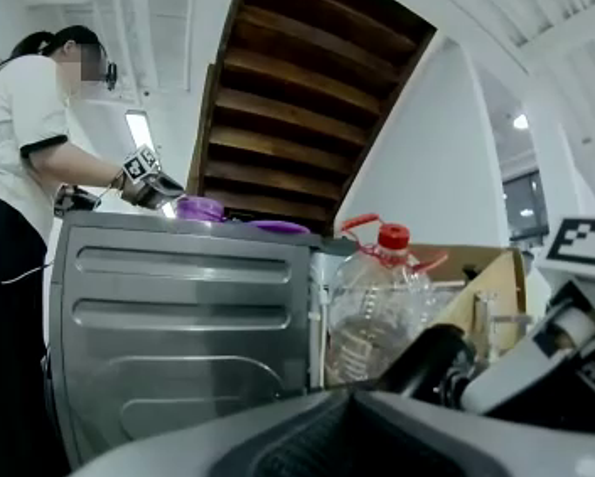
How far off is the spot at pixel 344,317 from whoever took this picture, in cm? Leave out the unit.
51.7
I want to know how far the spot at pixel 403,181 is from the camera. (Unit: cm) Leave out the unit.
171.7
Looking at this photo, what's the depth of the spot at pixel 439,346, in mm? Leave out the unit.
214
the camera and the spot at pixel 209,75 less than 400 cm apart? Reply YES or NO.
YES
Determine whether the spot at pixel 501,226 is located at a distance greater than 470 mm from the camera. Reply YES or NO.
YES
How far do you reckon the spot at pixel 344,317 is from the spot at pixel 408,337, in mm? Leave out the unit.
144
